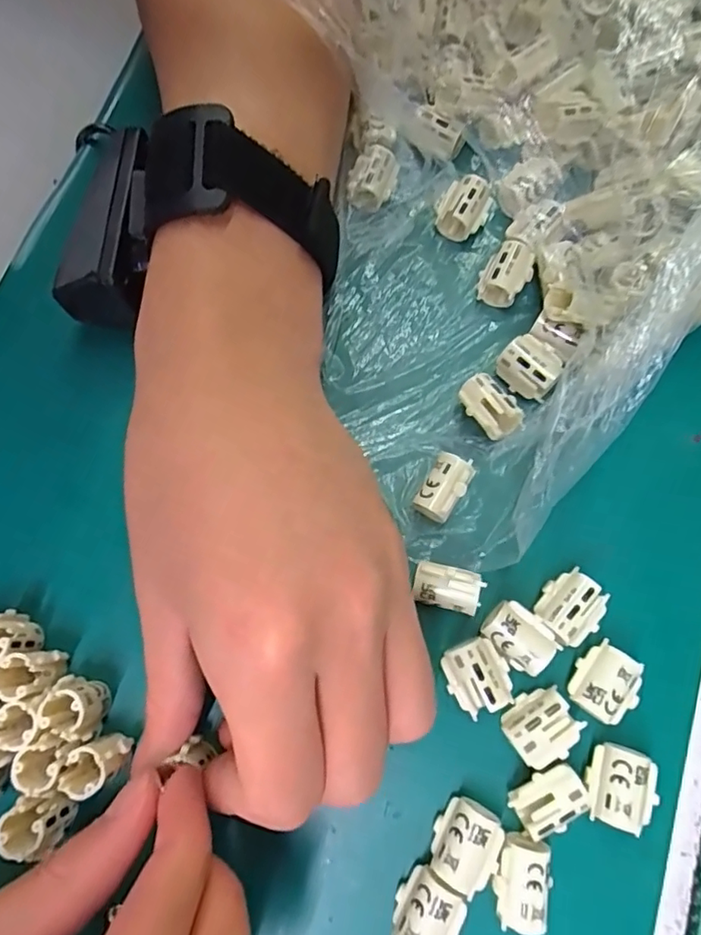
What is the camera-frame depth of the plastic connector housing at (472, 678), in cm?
17.7
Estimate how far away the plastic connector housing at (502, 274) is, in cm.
20.8
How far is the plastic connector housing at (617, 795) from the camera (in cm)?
16.9
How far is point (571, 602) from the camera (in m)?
0.17
